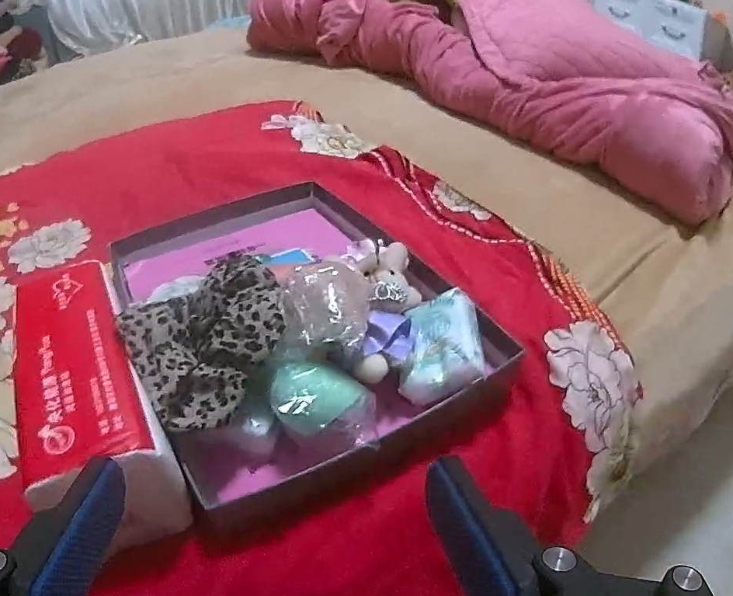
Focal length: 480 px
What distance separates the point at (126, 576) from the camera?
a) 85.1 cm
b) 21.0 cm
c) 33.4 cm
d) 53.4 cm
b) 21.0 cm
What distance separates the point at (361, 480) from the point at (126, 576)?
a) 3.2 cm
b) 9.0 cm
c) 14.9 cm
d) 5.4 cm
c) 14.9 cm
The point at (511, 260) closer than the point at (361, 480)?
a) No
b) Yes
a) No
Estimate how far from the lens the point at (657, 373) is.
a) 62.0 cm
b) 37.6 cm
b) 37.6 cm
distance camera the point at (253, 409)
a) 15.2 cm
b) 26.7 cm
b) 26.7 cm
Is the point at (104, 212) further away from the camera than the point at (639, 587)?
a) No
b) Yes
b) Yes
